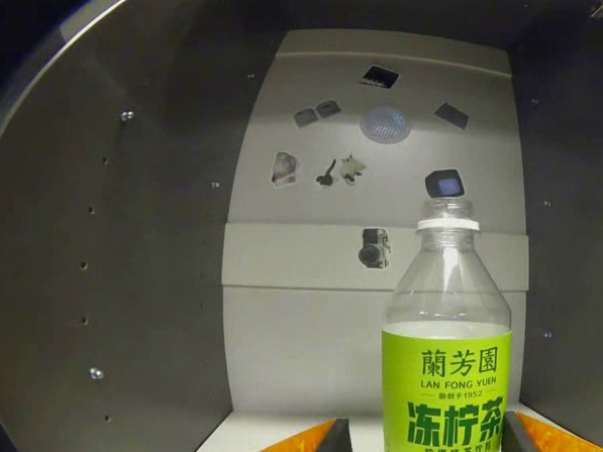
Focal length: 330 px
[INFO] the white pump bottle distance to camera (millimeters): Not in view
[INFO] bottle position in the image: (445, 411)
